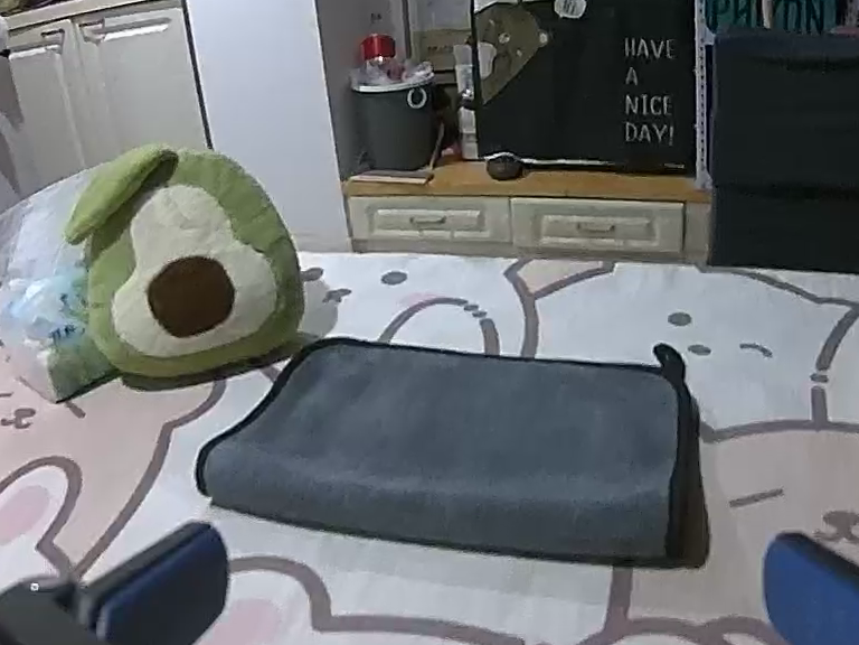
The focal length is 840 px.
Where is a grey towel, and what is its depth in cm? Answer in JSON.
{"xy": [421, 445], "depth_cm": 53.1}
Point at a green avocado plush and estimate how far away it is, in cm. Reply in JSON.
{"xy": [191, 253], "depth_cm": 61.0}
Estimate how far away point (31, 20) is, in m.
2.338
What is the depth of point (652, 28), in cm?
204.8
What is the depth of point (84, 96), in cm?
244.8
